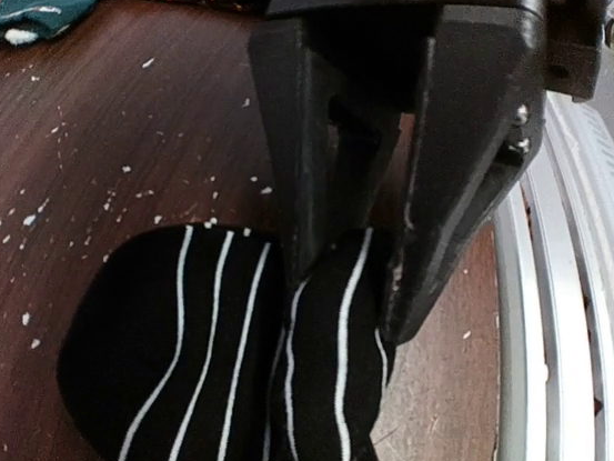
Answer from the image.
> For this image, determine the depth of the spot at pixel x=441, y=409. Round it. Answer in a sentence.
It's roughly 4 in from the lens.
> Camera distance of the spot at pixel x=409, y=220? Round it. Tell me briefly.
Around 3 in.
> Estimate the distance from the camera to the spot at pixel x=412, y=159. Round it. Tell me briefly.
Roughly 3 in from the viewpoint.
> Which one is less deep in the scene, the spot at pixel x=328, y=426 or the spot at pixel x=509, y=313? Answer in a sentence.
The spot at pixel x=328, y=426 is closest.
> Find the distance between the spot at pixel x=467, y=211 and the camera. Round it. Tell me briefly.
Close to 4 in.
